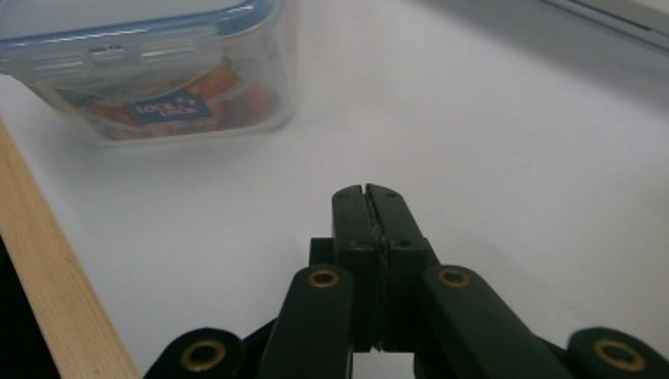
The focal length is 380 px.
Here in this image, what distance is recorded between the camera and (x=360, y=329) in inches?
3.06

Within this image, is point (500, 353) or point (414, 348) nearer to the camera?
point (500, 353)

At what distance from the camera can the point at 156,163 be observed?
0.19 metres

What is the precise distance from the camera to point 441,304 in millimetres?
63

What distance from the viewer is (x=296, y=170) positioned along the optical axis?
17.7 cm

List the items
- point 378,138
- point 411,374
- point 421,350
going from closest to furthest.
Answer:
point 421,350 → point 411,374 → point 378,138

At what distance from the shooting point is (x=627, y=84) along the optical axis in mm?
180

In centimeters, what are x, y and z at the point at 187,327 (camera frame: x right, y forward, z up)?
(-5.7, 14.6, -5.4)

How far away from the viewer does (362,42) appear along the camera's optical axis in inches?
8.48

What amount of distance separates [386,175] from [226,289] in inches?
3.29

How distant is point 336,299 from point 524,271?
106 millimetres

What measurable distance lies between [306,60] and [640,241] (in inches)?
6.89

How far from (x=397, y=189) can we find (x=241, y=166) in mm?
74

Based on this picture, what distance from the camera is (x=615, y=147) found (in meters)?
0.16

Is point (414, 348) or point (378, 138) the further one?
point (378, 138)

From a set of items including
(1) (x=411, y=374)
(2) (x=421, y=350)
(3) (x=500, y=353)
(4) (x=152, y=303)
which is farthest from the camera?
(4) (x=152, y=303)

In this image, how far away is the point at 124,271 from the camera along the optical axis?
160mm

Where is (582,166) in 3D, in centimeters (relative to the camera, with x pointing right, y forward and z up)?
(10.5, 16.1, 1.0)

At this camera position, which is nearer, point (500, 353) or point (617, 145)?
point (500, 353)

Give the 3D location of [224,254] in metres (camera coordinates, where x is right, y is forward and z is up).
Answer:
(-0.047, 0.160, -0.027)

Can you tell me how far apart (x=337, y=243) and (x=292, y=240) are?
8.2 centimetres

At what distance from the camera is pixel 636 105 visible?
0.17 m

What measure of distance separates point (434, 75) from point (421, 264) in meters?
0.14
